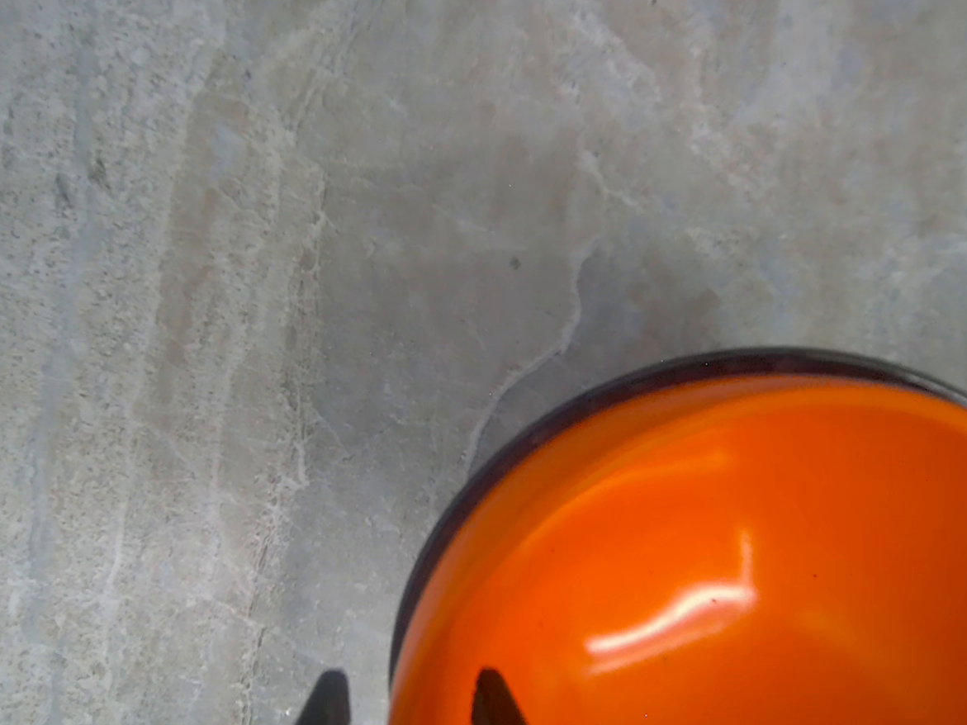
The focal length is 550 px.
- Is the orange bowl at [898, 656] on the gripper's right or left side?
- right
